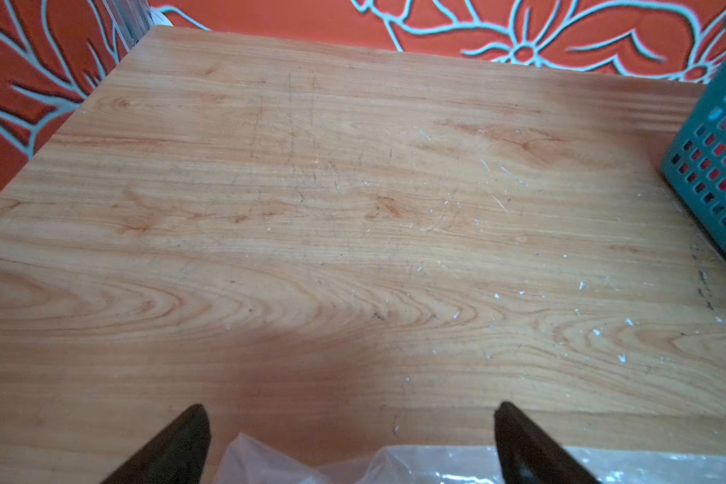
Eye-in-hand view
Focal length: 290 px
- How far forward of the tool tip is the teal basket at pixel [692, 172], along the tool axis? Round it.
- 18 centimeters from the fingertips.
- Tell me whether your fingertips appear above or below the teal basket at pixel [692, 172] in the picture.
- In the picture, the fingertips are below the teal basket at pixel [692, 172].
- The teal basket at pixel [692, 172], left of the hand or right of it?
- Easy: right.
